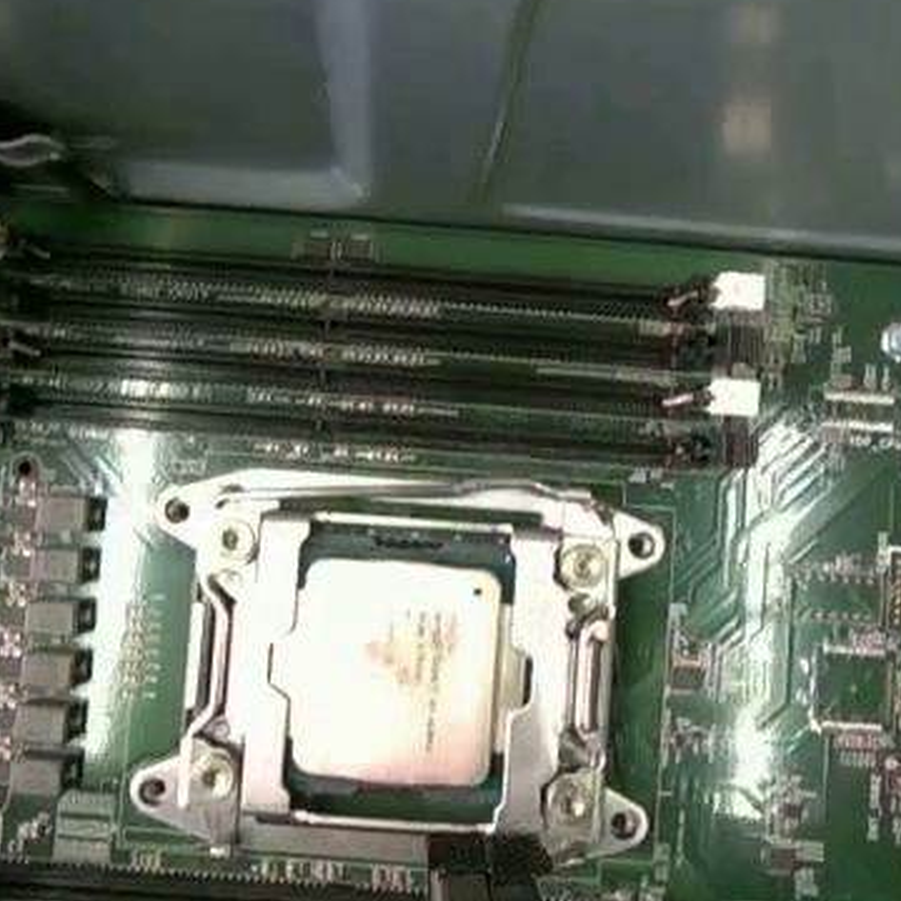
open gripper how much for the chip @ (386,669)? Measure in cm.
4.3
How far is the green motherboard @ (847,719) from the chip @ (386,669)? Measure in cm.
9.5
How far off is the green motherboard from whoever took this picture? Measure in cm.
20.0
